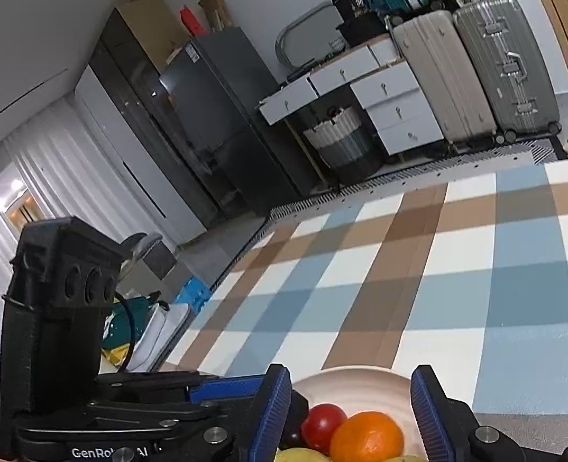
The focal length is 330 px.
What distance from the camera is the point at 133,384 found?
4.94 inches

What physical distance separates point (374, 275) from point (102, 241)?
25.8cm

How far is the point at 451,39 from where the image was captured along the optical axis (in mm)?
1299

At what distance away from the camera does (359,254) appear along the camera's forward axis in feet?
1.216

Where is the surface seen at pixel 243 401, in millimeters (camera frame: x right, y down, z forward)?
(-20, 72, 126)

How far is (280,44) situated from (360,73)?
0.980 m

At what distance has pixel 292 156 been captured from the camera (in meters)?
2.483

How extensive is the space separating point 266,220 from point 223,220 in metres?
1.073

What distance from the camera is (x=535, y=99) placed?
1204mm

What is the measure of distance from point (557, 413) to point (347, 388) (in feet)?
0.456

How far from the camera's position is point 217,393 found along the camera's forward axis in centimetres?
12.2

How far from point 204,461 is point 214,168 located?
321.1 cm

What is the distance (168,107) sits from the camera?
2861 millimetres

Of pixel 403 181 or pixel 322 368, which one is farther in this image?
pixel 403 181

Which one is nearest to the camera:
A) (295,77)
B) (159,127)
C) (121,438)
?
(121,438)

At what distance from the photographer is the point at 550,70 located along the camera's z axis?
4.745 feet

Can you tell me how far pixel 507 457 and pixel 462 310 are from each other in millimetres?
186

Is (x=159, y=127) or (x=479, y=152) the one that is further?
(x=159, y=127)

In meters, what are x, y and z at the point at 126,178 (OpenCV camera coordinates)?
(-2.018, -0.736, 3.772)

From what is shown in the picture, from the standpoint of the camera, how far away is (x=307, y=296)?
1.189ft

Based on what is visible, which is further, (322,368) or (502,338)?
(322,368)

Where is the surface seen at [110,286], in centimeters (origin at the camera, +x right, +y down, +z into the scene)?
(-9.3, 2.4, 15.3)

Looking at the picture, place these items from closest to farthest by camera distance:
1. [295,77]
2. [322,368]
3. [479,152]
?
[322,368], [479,152], [295,77]
